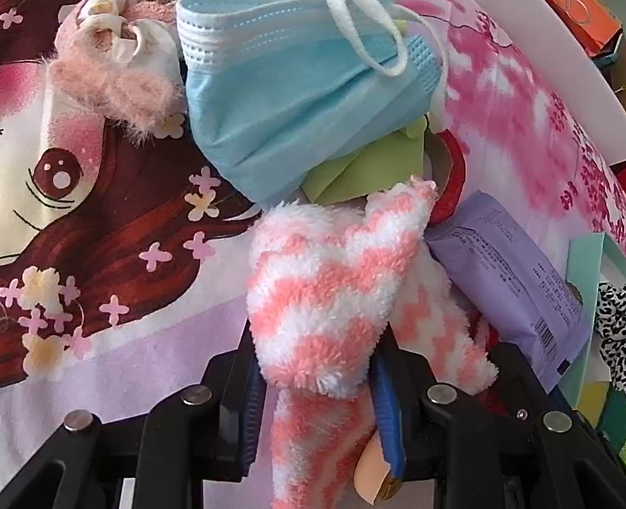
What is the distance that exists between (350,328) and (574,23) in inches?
13.35

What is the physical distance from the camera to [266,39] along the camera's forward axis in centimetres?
9.4

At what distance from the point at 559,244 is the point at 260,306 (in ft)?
0.772

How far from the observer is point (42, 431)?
0.333 ft

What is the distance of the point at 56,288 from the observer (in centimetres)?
11.2

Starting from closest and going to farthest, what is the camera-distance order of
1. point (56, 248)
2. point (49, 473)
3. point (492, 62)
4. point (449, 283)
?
point (49, 473) → point (56, 248) → point (449, 283) → point (492, 62)

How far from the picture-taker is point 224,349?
0.133 meters

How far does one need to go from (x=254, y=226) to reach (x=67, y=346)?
8.2 centimetres

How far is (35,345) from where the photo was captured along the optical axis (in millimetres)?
105

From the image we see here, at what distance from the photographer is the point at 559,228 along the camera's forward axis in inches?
9.35

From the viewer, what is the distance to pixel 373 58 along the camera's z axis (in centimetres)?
11.2

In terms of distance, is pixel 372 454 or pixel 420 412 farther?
pixel 372 454

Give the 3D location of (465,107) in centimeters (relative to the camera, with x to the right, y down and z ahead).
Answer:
(9.1, -8.6, 20.8)

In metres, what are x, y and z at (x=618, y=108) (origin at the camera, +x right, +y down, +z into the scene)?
(0.298, -0.134, 0.273)

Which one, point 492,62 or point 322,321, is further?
point 492,62

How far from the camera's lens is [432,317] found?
14.2cm

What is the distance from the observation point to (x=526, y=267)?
16.8cm

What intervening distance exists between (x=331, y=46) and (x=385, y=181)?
65mm

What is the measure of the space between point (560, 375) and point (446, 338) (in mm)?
76

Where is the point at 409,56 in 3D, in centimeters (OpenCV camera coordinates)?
(3.4, -6.8, 12.0)

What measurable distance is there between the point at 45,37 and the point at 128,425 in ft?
0.487

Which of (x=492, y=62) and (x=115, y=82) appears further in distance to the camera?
(x=492, y=62)

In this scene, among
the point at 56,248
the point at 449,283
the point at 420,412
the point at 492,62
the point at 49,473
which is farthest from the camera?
the point at 492,62
